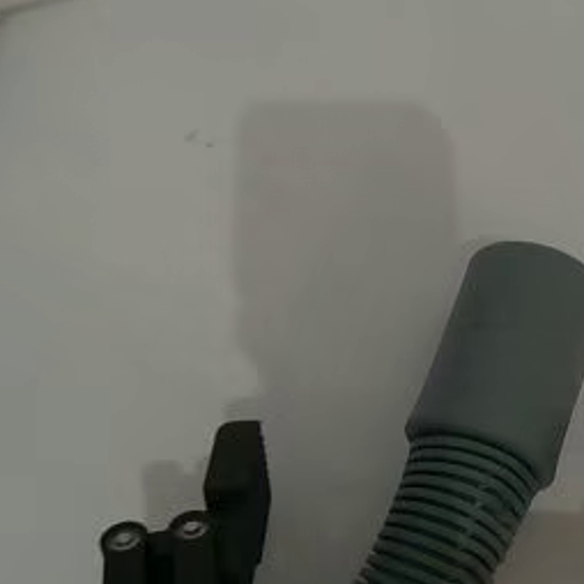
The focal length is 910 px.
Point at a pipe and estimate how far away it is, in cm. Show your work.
Position in the image: (493, 408)
Edges: (410, 446), (532, 500)
Apparent size = sqrt((532 - 410)**2 + (500 - 446)**2) = 133 px
True size ~ 2.3 cm
Distance from the camera = focal length * true size / apparent size = 910 * 2.3 / 133 = 15.7 cm
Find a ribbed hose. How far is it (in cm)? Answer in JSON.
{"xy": [463, 497], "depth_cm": 15.6}
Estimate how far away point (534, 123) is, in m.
0.206
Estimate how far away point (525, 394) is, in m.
0.153
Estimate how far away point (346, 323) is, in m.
0.192
